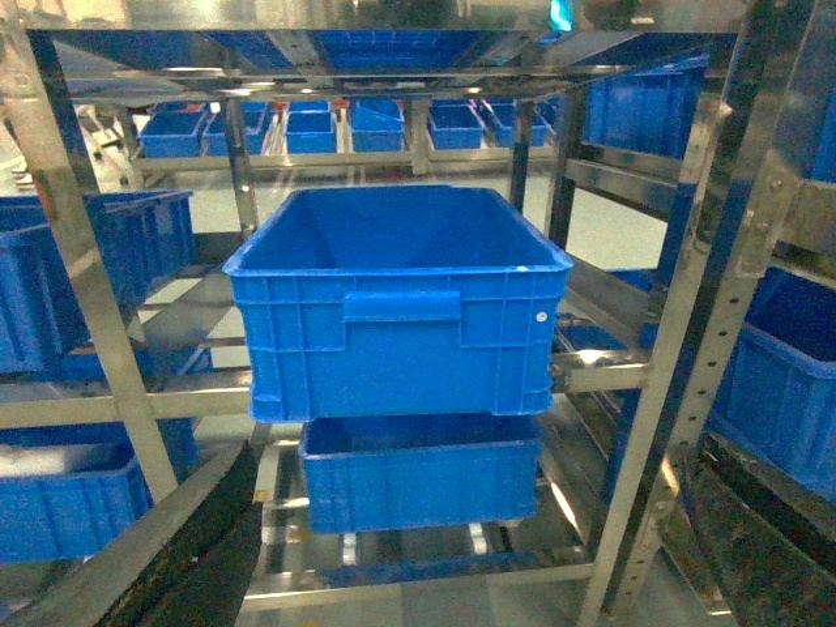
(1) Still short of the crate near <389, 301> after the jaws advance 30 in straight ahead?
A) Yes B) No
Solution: B
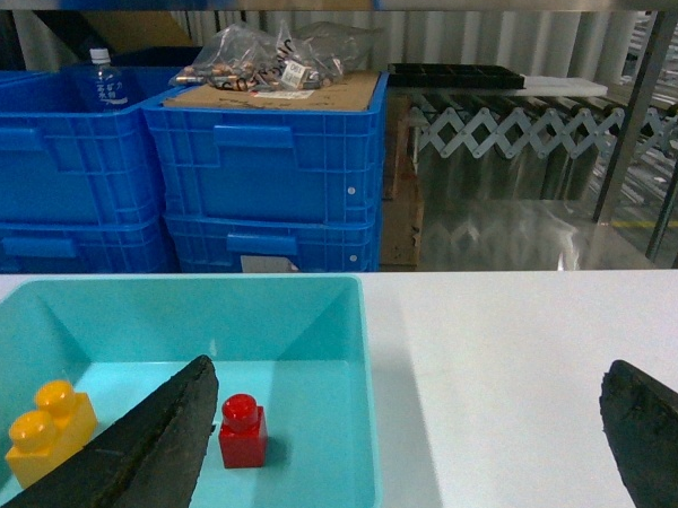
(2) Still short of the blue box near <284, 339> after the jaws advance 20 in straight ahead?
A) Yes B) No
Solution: B
